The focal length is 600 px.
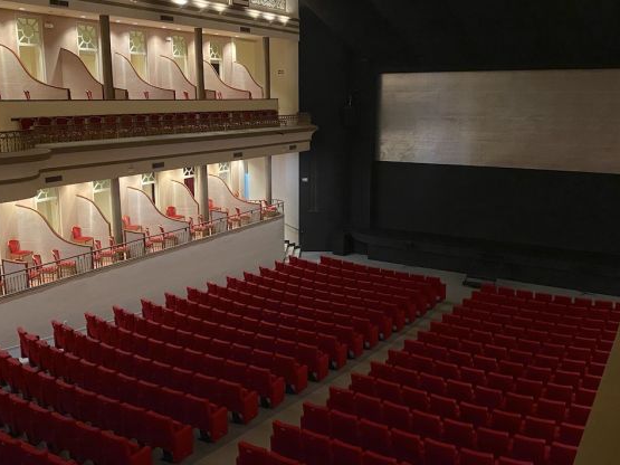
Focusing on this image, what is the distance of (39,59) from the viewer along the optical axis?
16.9 meters

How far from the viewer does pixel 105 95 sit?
1687cm

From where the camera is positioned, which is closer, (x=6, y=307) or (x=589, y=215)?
(x=6, y=307)

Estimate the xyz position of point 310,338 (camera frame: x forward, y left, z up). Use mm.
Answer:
(12230, -3, -2157)

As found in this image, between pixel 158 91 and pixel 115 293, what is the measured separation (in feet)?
23.3

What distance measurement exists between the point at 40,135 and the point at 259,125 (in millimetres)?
8071

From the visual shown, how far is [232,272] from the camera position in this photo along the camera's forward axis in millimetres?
19345

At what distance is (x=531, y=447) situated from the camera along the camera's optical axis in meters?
7.60

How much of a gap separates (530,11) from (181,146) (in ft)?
35.0

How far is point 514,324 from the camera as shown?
1334 cm

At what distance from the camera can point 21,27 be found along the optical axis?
16281 mm

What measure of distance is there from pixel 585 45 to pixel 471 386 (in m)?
12.2

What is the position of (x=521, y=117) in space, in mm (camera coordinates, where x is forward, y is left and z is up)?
(19390, -6899, 3739)

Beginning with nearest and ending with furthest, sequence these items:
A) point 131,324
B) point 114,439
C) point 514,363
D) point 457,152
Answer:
point 114,439 → point 514,363 → point 131,324 → point 457,152

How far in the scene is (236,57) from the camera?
2351 centimetres

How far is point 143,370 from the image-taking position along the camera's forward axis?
1052cm

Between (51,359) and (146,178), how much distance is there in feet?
30.3

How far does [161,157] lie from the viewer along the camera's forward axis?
16.9 metres

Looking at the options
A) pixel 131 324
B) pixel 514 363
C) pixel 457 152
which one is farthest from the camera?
pixel 457 152

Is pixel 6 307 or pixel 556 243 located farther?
pixel 556 243

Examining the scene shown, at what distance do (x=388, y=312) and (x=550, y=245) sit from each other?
8.10 metres

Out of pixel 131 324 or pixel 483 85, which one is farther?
pixel 483 85

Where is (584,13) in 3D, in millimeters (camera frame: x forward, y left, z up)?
(16264, -7549, 5997)
